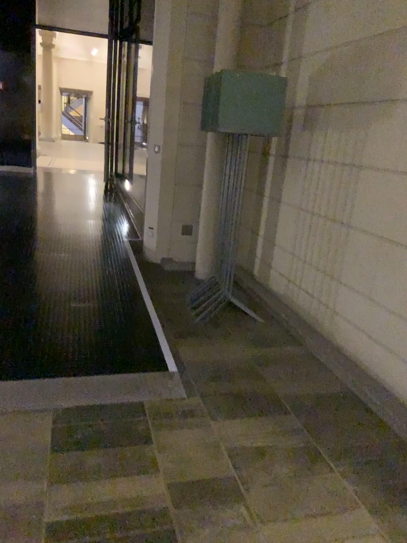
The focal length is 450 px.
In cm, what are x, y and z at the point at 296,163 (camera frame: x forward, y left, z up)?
(383, -80, 87)

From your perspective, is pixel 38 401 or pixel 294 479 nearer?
pixel 294 479

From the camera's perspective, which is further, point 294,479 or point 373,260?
point 373,260

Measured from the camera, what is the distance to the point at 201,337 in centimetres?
321

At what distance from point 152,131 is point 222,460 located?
11.7ft

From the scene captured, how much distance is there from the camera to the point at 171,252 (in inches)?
194

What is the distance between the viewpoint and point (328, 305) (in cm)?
335

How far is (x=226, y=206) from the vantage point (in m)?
4.17

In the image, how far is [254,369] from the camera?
2.82 metres

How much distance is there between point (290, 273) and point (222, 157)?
1231mm

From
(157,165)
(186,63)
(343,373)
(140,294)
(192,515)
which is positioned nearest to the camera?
(192,515)

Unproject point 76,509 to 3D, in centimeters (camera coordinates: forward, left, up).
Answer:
(165, 46, -89)

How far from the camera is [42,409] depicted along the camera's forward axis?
220cm

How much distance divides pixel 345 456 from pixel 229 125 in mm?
2259

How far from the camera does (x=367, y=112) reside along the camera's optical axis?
2891 millimetres

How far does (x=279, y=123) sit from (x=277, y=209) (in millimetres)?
786

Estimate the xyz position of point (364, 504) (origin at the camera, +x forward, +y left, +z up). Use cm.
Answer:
(180, -65, -96)

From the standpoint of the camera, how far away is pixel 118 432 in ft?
6.90

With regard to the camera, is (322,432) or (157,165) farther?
(157,165)

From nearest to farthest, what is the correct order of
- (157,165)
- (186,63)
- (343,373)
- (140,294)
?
(343,373) → (140,294) → (186,63) → (157,165)

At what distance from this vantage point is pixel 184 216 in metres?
4.93

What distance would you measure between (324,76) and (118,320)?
2367 millimetres

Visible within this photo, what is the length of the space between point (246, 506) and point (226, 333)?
1.63 meters
